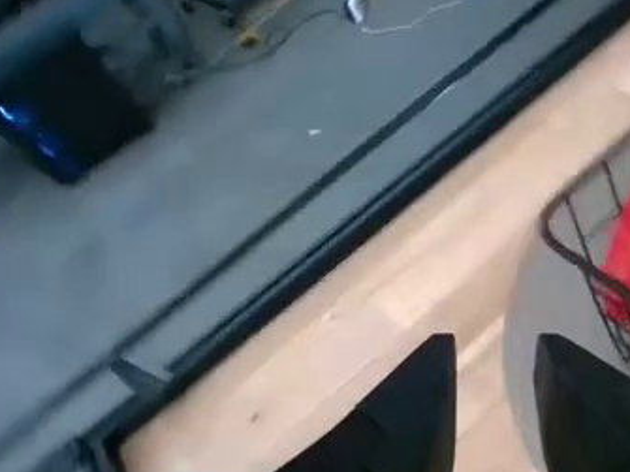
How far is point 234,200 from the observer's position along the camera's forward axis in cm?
220.0

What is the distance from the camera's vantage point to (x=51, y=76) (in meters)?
2.945

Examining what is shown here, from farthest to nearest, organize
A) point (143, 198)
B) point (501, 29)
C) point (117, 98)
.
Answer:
point (117, 98) → point (143, 198) → point (501, 29)

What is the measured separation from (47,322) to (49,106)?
3.720ft

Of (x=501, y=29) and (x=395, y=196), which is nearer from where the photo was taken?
(x=395, y=196)

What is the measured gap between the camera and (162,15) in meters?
2.920

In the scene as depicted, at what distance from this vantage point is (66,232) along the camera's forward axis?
8.754 feet

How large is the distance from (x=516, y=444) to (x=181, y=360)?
0.288 meters

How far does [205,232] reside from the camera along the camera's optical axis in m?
2.156

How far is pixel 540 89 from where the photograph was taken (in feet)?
1.744

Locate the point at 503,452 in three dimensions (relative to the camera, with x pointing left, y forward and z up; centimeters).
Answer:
(-11.4, 35.3, -13.2)

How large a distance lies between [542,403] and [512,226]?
387 mm

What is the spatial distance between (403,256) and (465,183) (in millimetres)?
85

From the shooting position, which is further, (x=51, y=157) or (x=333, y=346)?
(x=51, y=157)

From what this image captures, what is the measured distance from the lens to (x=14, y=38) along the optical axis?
2845 mm

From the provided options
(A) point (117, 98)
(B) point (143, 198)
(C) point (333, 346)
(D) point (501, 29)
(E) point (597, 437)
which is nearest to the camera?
(E) point (597, 437)

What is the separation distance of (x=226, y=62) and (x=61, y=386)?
1574 millimetres

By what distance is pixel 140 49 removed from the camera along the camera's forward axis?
10.835 ft

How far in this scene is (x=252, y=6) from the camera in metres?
3.046

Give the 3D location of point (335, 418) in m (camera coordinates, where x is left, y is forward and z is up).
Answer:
(-0.016, 0.430, -0.129)

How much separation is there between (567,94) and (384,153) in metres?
1.356

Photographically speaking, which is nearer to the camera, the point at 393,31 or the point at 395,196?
the point at 395,196

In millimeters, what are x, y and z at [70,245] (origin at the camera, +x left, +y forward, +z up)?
(928, 2584, -41)
